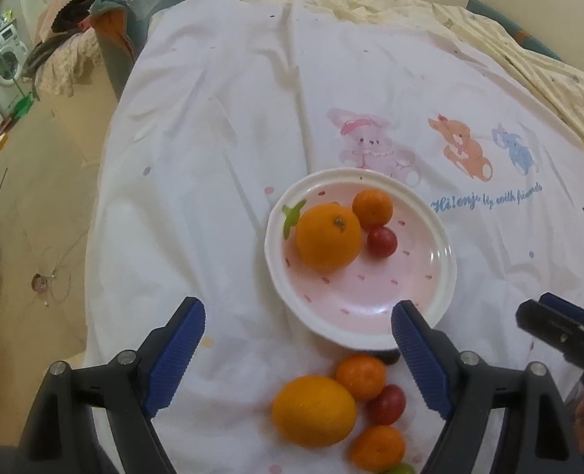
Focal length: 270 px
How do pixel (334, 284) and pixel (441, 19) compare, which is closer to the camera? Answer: Pixel (334, 284) is in front.
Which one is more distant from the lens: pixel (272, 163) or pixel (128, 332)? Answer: Pixel (272, 163) is further.
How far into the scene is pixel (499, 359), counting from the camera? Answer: I'd say 8.0 inches.
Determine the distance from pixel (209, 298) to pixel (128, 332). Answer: Around 3.3 inches, point to point.
